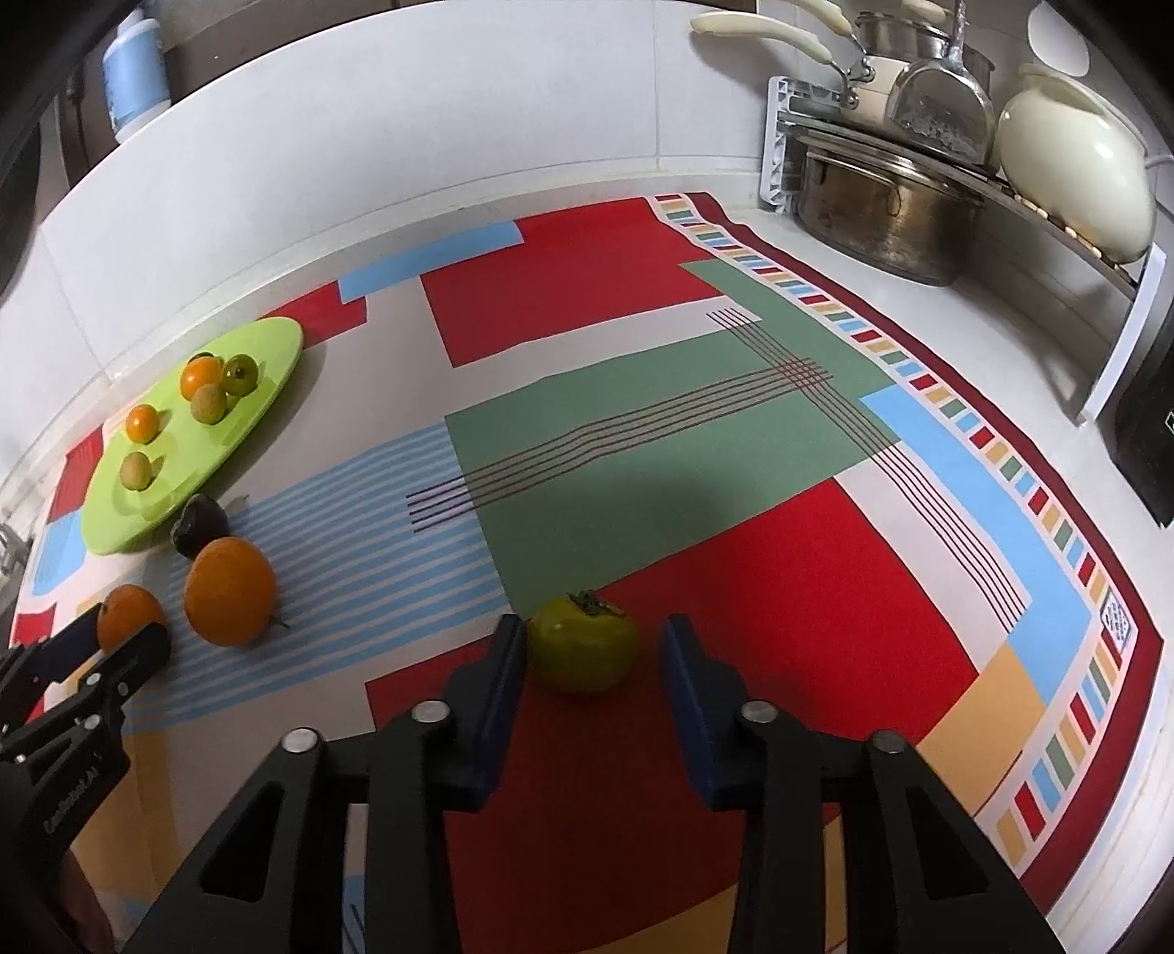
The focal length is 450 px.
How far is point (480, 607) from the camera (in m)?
0.140
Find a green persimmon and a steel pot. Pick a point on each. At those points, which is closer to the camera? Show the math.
Green persimmon: pixel (582, 643), depth: about 10.8 cm
Steel pot: pixel (882, 197), depth: about 25.9 cm
Comparison: 10.8 < 25.9
Closer: green persimmon
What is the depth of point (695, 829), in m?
0.095
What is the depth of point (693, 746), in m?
0.078
